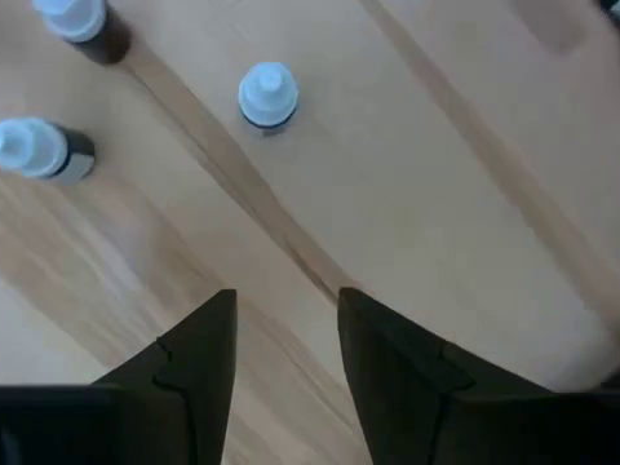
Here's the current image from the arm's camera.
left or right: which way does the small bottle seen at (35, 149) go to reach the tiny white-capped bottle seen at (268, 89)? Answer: right
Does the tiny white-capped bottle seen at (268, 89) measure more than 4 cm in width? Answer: no
